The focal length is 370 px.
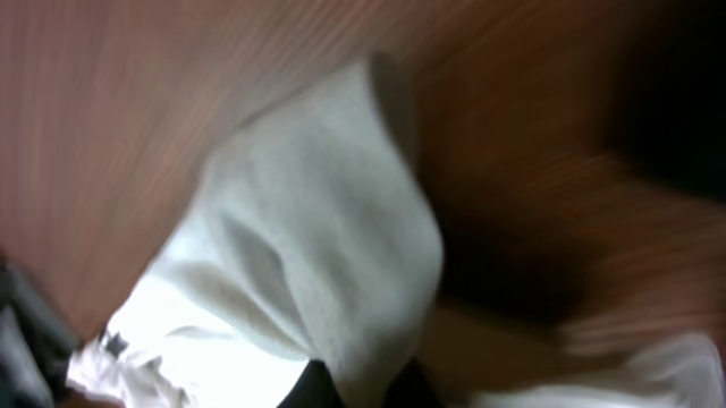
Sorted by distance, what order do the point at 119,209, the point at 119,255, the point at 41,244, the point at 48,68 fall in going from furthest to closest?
1. the point at 41,244
2. the point at 119,255
3. the point at 119,209
4. the point at 48,68

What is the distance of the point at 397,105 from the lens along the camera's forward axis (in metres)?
0.142

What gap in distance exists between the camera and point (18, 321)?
21.29 inches

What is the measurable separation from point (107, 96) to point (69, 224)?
19.3 centimetres

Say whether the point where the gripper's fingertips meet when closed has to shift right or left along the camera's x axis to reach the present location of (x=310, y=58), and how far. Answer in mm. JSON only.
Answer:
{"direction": "left", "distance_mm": 20}

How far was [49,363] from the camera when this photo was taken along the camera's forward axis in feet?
1.843

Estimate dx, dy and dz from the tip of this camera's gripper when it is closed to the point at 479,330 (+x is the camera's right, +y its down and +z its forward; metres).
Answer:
(0.056, 0.025, 0.077)

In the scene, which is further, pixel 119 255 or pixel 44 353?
pixel 44 353

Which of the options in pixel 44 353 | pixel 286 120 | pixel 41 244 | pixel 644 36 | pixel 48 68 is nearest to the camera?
pixel 644 36

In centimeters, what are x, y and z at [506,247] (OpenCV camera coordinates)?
(6.1, 1.9, 15.3)

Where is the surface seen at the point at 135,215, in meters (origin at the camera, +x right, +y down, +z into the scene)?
(-0.171, 0.010, 0.279)

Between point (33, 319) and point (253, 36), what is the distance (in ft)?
2.124

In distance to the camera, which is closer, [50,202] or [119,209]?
[119,209]

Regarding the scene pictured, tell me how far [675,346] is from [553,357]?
43 mm

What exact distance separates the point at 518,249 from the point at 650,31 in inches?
3.33

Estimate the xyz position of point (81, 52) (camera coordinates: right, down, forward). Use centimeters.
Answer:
(-16.2, -8.7, 21.1)

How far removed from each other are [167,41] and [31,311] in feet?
1.971

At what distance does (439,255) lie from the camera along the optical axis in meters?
0.168

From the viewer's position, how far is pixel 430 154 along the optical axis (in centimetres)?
14.7

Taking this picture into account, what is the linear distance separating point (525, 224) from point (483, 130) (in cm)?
4.2

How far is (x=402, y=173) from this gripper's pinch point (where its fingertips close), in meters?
0.078

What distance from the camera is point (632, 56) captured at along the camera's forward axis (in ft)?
0.341

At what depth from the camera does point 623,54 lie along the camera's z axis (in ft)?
0.344

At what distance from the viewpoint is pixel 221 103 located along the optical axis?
0.599 feet

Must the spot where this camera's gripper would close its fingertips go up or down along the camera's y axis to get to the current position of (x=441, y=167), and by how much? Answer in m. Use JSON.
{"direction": "up", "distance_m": 0.049}

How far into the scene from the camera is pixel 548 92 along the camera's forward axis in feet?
0.387
